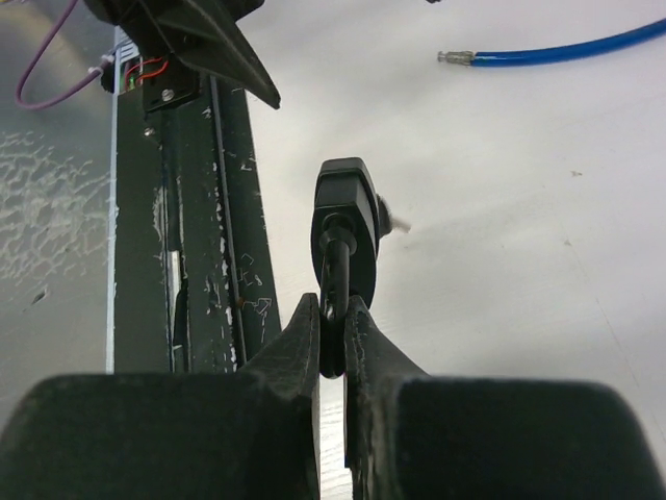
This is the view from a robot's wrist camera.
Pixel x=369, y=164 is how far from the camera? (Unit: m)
Roughly 0.380 metres from the viewpoint.
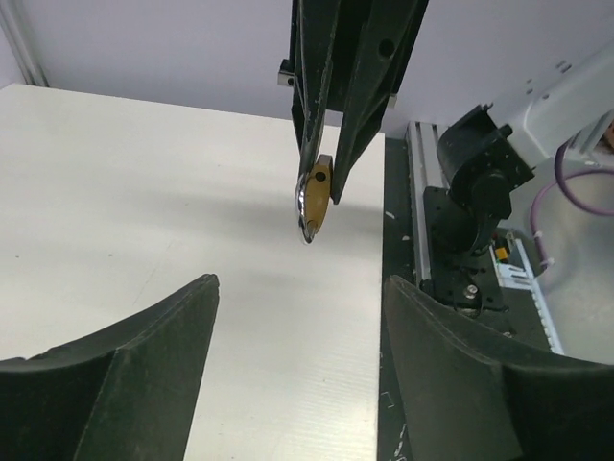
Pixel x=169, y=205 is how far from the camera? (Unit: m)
Roughly 0.467 metres from the viewpoint.
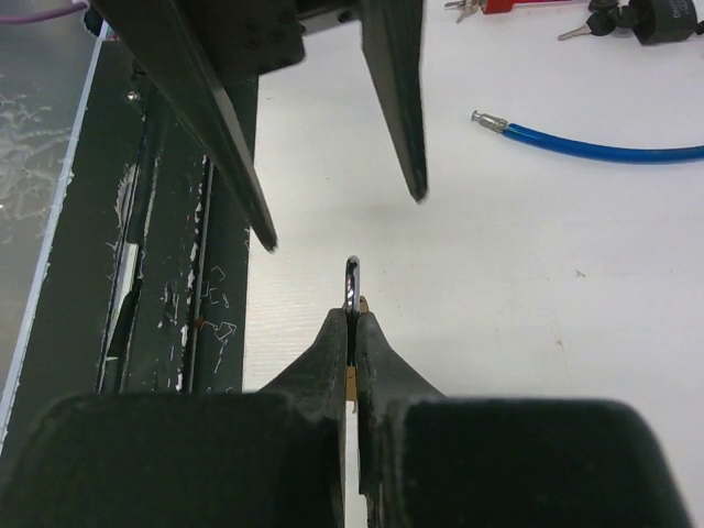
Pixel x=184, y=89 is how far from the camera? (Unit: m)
Roughly 0.130 metres from the viewpoint.
